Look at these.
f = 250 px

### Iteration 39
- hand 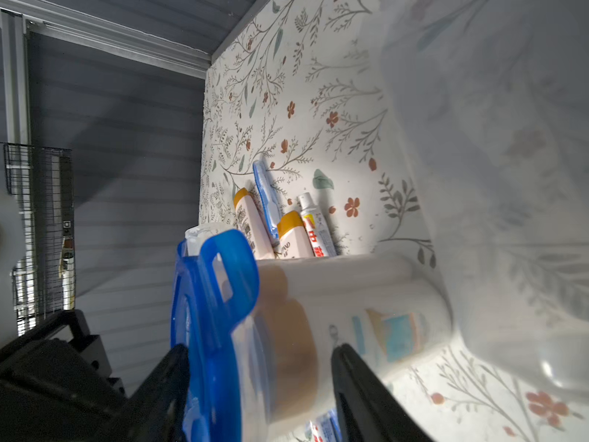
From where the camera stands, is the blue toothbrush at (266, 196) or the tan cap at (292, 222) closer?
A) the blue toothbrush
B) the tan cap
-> B
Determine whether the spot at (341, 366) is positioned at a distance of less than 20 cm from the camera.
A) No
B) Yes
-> B
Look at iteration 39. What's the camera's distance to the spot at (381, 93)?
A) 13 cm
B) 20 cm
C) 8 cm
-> B
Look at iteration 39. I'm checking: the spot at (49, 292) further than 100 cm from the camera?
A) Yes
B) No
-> B

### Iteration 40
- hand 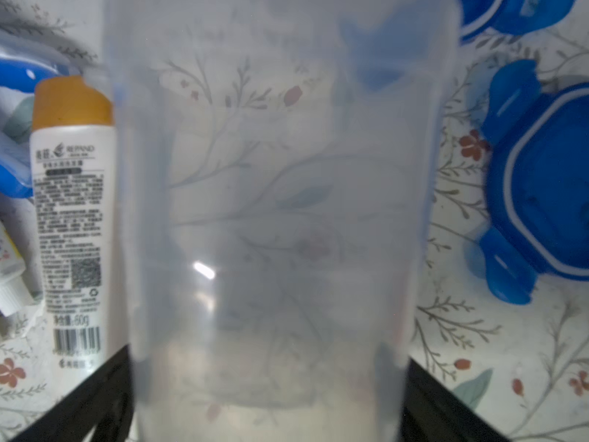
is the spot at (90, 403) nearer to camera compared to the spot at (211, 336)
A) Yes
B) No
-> A
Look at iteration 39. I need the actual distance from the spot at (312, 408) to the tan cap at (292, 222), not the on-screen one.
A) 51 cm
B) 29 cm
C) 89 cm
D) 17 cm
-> D
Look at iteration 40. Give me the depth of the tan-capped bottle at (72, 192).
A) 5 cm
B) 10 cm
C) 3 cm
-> B
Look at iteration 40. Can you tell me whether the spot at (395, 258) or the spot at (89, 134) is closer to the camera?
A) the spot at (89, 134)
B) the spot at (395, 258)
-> A
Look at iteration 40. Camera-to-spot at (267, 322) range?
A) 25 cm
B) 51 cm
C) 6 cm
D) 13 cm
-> D
